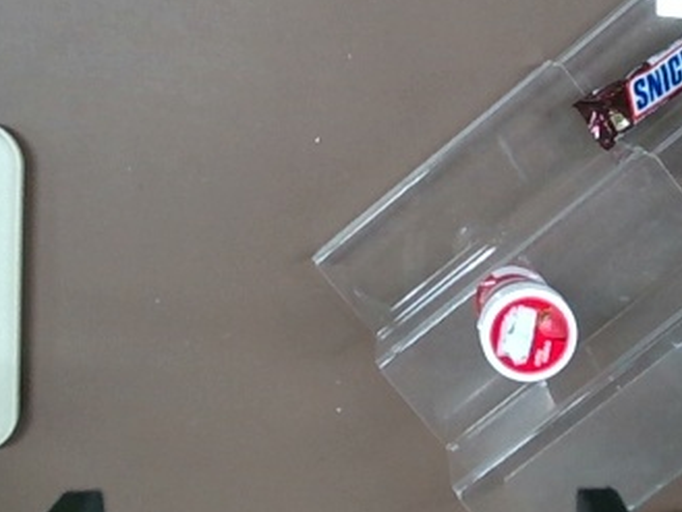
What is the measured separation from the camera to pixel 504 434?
21.68 inches

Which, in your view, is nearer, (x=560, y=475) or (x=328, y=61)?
(x=560, y=475)

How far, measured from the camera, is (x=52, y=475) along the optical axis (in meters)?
0.683

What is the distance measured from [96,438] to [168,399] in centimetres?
6.7

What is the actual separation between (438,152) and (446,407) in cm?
18.4

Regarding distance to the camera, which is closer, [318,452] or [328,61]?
[328,61]

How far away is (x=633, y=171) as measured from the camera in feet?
1.867

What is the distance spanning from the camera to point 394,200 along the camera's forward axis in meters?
0.605

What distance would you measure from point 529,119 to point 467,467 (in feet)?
0.820

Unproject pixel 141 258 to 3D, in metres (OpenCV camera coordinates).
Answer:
(-0.151, 0.001, 0.640)

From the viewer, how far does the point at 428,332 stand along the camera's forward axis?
57.9cm

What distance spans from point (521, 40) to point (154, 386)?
1.259ft

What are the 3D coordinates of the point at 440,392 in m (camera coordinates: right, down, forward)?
(0.071, 0.097, 0.588)

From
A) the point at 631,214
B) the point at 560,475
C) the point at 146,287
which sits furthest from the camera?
the point at 146,287

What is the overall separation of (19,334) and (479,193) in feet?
1.214

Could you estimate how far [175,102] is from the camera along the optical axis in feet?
2.017

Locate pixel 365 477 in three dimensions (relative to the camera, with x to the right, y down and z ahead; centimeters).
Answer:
(2.0, 17.2, 65.0)

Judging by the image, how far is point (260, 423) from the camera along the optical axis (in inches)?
25.67

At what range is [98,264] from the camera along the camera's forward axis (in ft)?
2.115

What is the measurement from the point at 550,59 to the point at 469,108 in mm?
68

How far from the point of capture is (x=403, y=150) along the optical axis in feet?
1.975

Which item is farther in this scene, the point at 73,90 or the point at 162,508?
the point at 162,508

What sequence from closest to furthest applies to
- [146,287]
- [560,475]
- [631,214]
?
[560,475]
[631,214]
[146,287]
